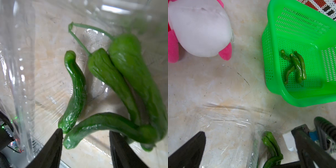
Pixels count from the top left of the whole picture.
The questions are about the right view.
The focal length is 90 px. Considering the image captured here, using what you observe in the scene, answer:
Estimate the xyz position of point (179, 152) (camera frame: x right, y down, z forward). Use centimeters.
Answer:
(-5.1, 4.6, 6.6)

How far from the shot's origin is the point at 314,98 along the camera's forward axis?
0.234 m

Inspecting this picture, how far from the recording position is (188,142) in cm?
7.6

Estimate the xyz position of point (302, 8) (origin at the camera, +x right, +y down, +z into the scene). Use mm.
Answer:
(147, -207, 278)

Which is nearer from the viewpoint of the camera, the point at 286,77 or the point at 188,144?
the point at 188,144

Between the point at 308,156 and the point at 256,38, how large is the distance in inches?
11.74

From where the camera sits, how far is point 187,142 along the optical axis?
76 millimetres

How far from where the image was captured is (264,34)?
277mm

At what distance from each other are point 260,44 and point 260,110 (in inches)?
7.67

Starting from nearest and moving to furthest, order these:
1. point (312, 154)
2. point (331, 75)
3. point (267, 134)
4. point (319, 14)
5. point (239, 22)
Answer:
1. point (312, 154)
2. point (267, 134)
3. point (239, 22)
4. point (319, 14)
5. point (331, 75)

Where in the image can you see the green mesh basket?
[317, 101]

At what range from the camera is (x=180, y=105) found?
7.51 inches

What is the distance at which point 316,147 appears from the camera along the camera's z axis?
0.235ft

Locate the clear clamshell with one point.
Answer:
(230, 135)

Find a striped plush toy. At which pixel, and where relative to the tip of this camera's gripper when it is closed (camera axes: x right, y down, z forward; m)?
(201,29), offset (-0.086, -0.138, 0.064)

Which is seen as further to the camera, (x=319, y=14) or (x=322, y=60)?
(x=322, y=60)

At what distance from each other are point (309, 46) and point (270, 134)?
393 millimetres

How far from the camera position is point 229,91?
0.240m

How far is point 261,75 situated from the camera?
0.957ft

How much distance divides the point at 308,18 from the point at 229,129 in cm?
39.3
